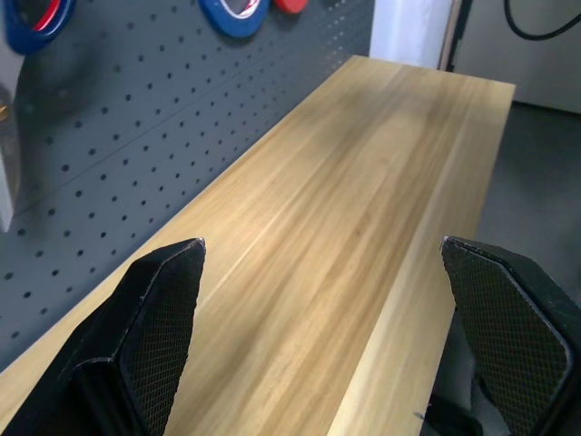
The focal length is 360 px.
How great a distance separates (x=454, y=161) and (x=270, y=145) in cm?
23.1

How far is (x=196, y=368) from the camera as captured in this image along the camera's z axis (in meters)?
0.262

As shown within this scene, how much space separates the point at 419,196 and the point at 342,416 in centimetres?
24.4

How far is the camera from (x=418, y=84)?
0.598m

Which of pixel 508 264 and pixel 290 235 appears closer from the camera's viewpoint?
pixel 508 264

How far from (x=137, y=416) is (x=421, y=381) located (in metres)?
0.236

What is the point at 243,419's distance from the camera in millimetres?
237

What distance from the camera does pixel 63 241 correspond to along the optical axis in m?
0.289

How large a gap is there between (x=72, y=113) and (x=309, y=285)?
8.93 inches

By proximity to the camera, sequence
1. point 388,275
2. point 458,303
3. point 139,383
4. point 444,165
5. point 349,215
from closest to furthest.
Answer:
point 139,383
point 458,303
point 388,275
point 349,215
point 444,165

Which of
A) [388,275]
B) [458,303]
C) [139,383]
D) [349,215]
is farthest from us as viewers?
[349,215]

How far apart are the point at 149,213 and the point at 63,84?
146 mm

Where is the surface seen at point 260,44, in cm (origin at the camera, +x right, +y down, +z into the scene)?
(-3.4, -20.7, 41.3)

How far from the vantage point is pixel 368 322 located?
284 millimetres

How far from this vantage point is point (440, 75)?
24.66 inches

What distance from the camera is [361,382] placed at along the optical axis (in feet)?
0.825

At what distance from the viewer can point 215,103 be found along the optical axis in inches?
15.17

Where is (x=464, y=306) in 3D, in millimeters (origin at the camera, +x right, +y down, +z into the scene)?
(45, 22, 91)

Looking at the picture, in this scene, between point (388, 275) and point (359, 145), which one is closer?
point (388, 275)

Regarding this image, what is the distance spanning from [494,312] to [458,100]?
572mm

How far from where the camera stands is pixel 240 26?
357 mm

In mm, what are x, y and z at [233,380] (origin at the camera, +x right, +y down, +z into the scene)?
(-40, 114, 256)
